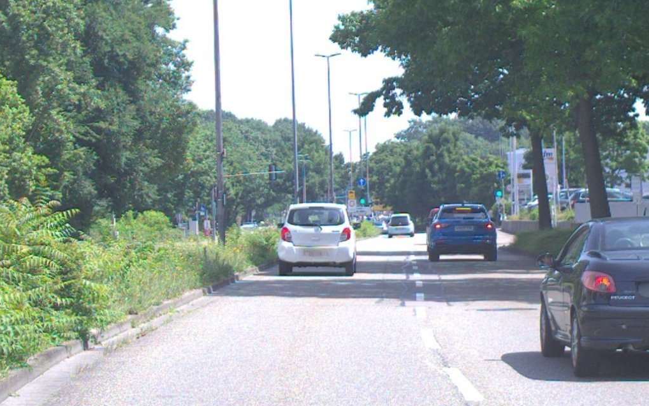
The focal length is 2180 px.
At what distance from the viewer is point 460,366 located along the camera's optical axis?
20.6 meters

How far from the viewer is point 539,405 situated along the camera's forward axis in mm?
16649

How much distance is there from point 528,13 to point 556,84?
4247mm

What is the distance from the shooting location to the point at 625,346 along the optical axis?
1761cm

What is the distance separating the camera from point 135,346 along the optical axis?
74.6 feet

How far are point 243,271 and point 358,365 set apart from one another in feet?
68.8

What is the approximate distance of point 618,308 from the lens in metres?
17.6

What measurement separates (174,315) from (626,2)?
1208 centimetres

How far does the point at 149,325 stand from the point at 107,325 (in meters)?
3.70

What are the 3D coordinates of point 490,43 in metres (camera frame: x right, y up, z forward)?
(3.83, 3.65, 50.54)

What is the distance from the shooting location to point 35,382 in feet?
57.1

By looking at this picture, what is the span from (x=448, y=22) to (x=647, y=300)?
35620 millimetres

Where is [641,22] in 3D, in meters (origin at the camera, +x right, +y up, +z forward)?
(5.14, 2.90, 35.59)

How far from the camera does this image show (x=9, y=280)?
17171mm

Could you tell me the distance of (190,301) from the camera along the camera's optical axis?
105ft

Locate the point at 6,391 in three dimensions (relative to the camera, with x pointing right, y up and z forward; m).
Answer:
(-2.38, -1.40, 16.33)

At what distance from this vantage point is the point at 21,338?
661 inches

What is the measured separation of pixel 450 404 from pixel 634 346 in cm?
192
